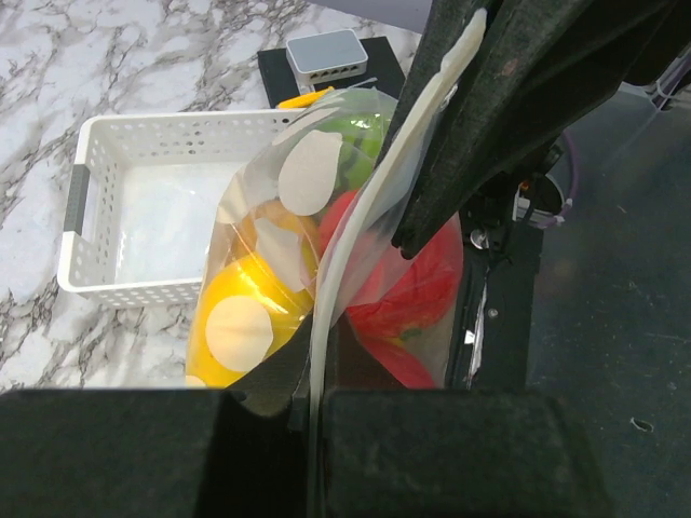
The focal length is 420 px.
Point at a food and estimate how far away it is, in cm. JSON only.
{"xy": [248, 317], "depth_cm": 15.8}
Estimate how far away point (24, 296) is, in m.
0.46
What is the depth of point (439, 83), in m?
0.08
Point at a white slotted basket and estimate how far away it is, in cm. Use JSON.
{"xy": [152, 175], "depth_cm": 53.4}
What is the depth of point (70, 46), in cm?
61.4
